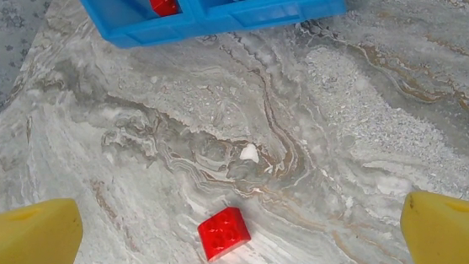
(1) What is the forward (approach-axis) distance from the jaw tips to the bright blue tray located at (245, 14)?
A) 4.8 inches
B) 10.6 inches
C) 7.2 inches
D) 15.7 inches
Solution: B
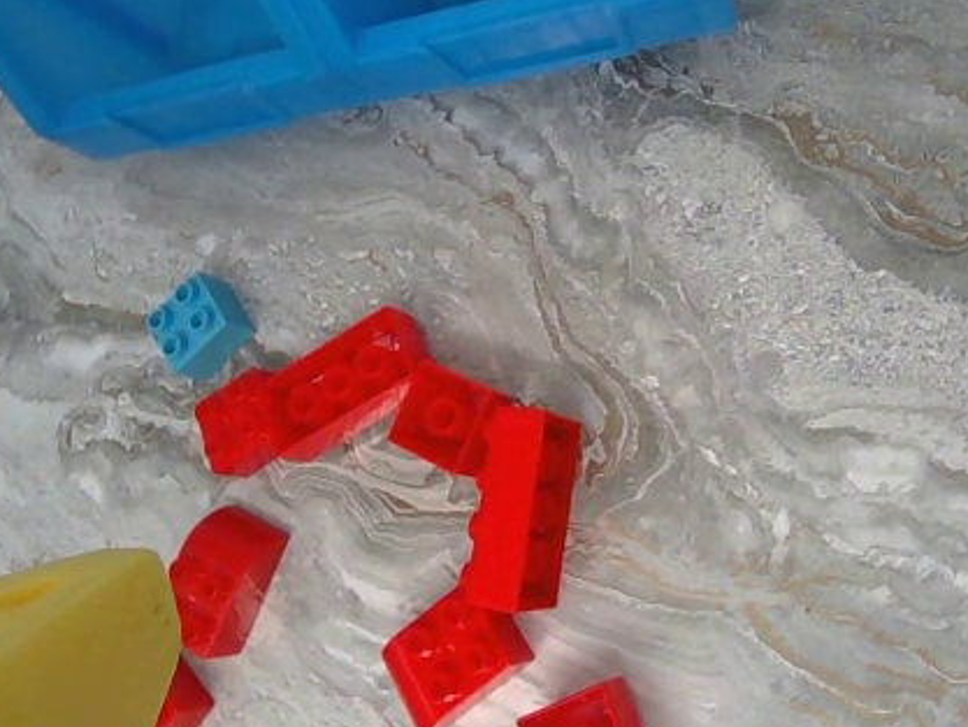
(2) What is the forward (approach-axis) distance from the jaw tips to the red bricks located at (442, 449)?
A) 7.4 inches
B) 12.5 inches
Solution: A
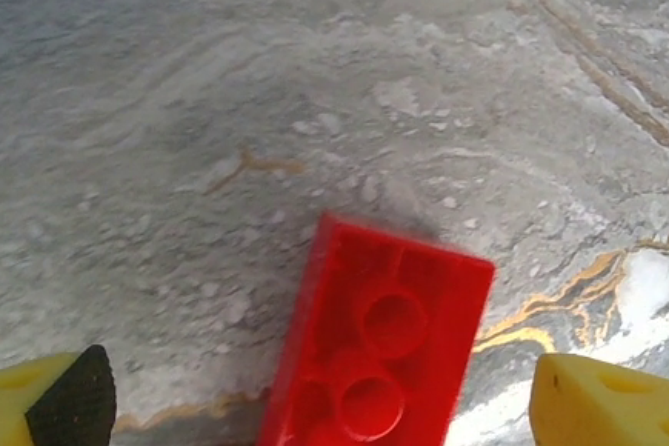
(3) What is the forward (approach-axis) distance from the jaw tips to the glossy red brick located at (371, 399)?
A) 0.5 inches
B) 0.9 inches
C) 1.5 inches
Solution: A
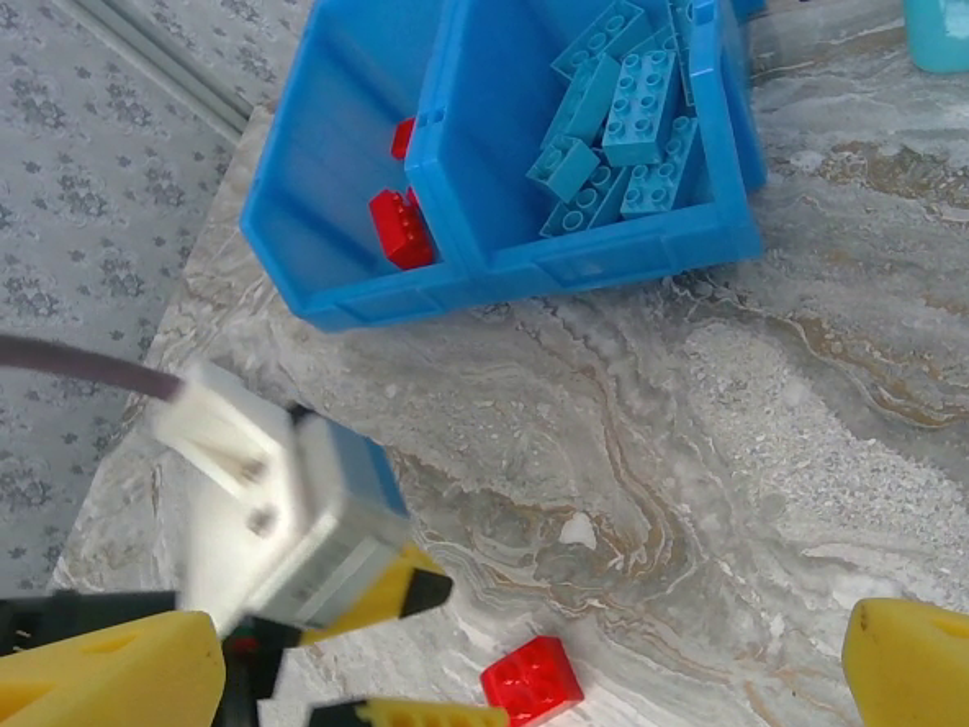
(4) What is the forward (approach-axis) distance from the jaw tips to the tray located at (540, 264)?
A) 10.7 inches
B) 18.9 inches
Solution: A
